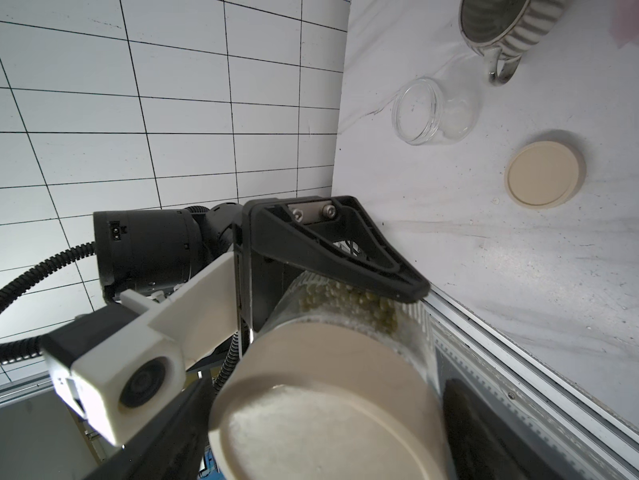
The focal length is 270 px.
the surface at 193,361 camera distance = 5 in
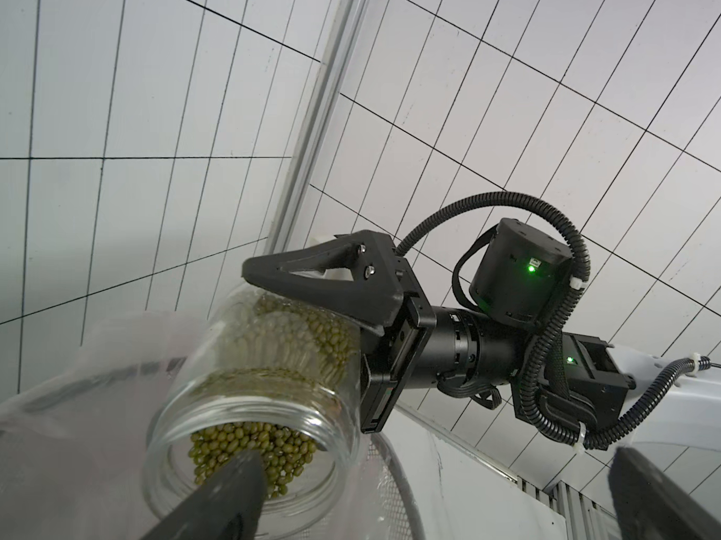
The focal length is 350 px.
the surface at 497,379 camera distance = 10 in
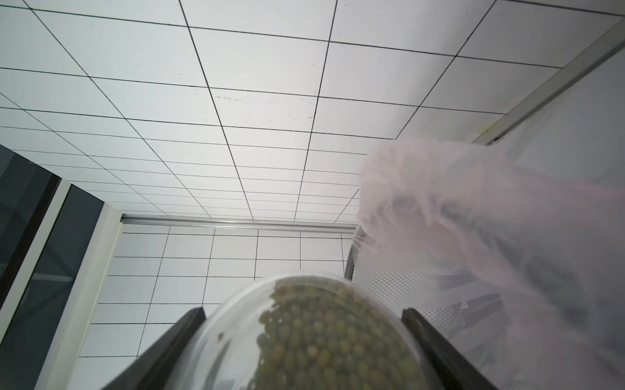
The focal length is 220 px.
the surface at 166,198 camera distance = 27 in
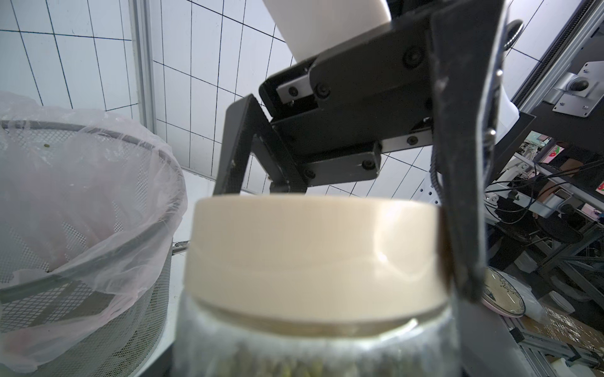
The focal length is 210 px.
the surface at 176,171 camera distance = 10 in
